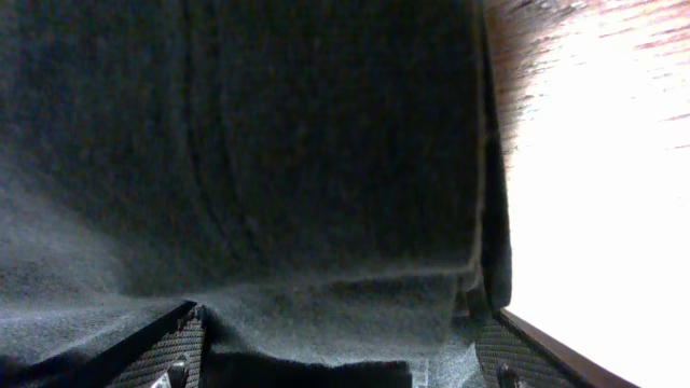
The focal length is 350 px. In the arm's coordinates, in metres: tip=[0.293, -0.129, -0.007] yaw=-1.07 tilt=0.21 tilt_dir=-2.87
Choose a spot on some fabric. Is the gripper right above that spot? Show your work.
Fabric: at (243, 138)
Spot straight below the gripper: (341, 314)
Error right in the picture ≈ -0.020 m
Error up in the picture ≈ 0.052 m
Picture right, in the arm's axes = (cos(yaw), sin(yaw)) = (cos(-1.07), sin(-1.07)) = (0.480, -0.877)
Picture up, in the arm's axes = (-sin(yaw), cos(yaw)) = (0.877, 0.480)
Move = error right · picture right + error up · picture up = -0.020 · (0.480, -0.877) + 0.052 · (0.877, 0.480) = (0.036, 0.042) m
Goal = tip + move = (0.293, -0.129) + (0.036, 0.042) = (0.329, -0.087) m
Distance to move = √(0.036² + 0.042²) = 0.055 m
Lined up (within 0.02 m)? 0.055 ≥ 0.02, so no
